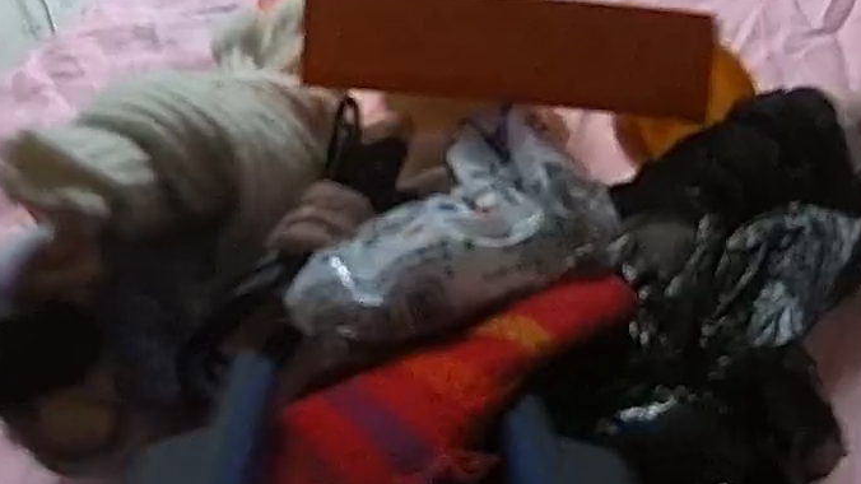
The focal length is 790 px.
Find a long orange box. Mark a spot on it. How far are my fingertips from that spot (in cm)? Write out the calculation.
Where the fingertips would meet: pixel (383, 416), depth ≈ 12.9 cm
Long orange box: pixel (488, 49), depth ≈ 16.1 cm
Forward = object depth - fingertip depth = 16.1 - 12.9 = 3.2 cm
Right of the fingertips ≈ 2.2 cm
Down from the fingertips ≈ -6.8 cm
Distance = √(forward² + right² + down²) = √(3.2² + 2.2² + (-6.8)²) = 7.8 cm
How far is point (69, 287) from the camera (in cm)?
14.2
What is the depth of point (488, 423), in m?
0.11
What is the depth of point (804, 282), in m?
0.11
